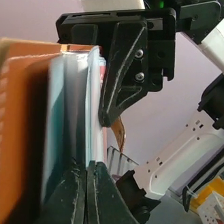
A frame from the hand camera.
Operator: Left or right of the claw is the cover @ (5,138)? Answer in JSON.
Robot: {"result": "left"}
